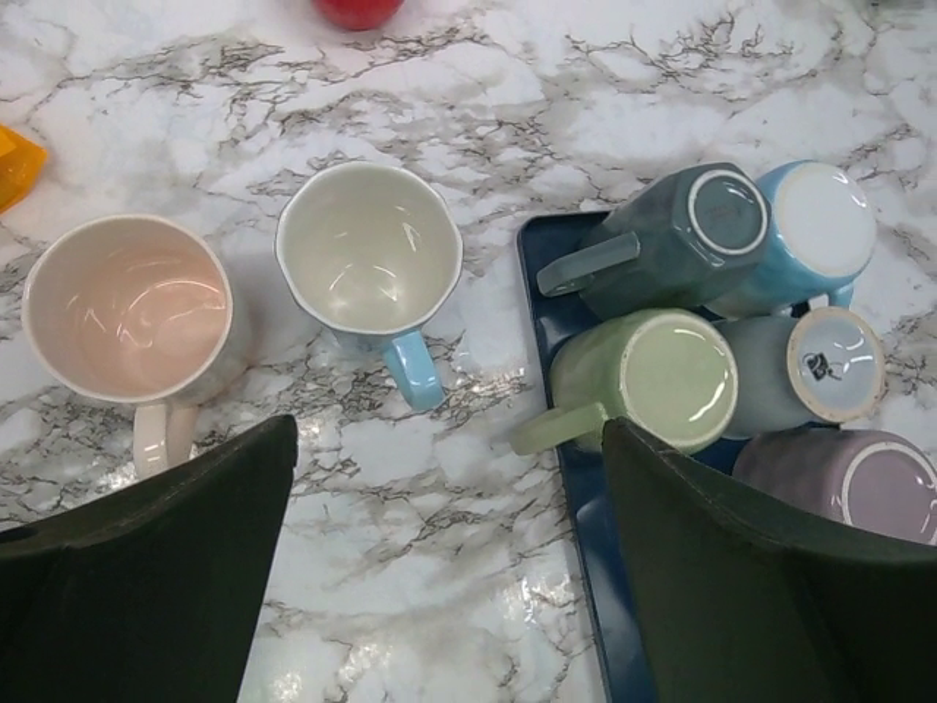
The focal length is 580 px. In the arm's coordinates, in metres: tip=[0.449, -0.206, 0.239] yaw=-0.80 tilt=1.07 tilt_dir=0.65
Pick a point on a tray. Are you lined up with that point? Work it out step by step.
Tray: pixel (548, 237)
Going straight down, the gripper lands at: (388, 451)
Offset right in the image ≈ 0.105 m
Offset up in the image ≈ 0.147 m
Image right, in the arm's axes = (cos(yaw), sin(yaw)) = (cos(-0.80), sin(-0.80)) = (0.697, -0.717)
Image up, in the arm's axes = (-sin(yaw), cos(yaw)) = (0.717, 0.697)
Move = offset right * image right + offset up * image up = 0.105 * (0.697, -0.717) + 0.147 * (0.717, 0.697) = (0.179, 0.027) m
New position = tip + move = (0.449, -0.206) + (0.179, 0.027) = (0.628, -0.179) m
Distance to move = sqrt(0.179^2 + 0.027^2) = 0.181 m
Lined up (within 0.02 m)? 0.181 >= 0.02, so no
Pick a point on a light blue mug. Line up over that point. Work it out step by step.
Light blue mug: pixel (822, 233)
Going straight down, the gripper lands at: (388, 451)
Offset right in the image ≈ 0.246 m
Offset up in the image ≈ 0.127 m
Image right, in the arm's axes = (cos(yaw), sin(yaw)) = (cos(-0.80), sin(-0.80)) = (0.697, -0.717)
Image up, in the arm's axes = (-sin(yaw), cos(yaw)) = (0.717, 0.697)
Move = offset right * image right + offset up * image up = 0.246 * (0.697, -0.717) + 0.127 * (0.717, 0.697) = (0.263, -0.088) m
New position = tip + move = (0.449, -0.206) + (0.263, -0.088) = (0.712, -0.294) m
Distance to move = sqrt(0.263^2 + (-0.088)^2) = 0.277 m
Lined up before moving (within 0.02 m)? 0.277 >= 0.02, so no
